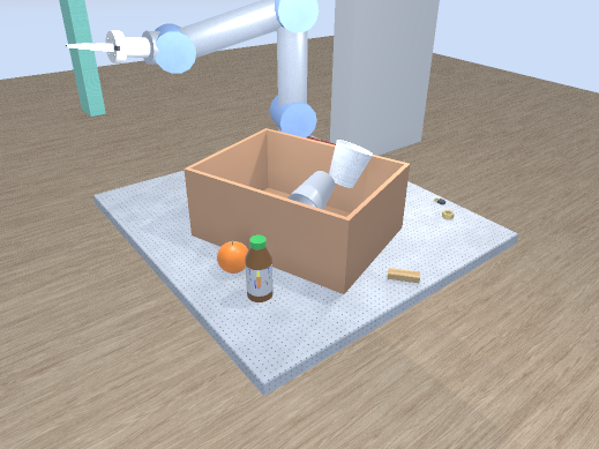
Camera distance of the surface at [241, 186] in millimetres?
approximately 1029mm
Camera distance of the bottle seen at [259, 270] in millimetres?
approximately 945mm
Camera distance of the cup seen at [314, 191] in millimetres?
approximately 1083mm
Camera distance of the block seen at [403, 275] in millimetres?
approximately 1035mm
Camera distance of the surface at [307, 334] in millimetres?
approximately 910mm
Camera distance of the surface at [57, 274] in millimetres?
approximately 2235mm
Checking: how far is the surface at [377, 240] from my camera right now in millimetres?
approximately 1090mm
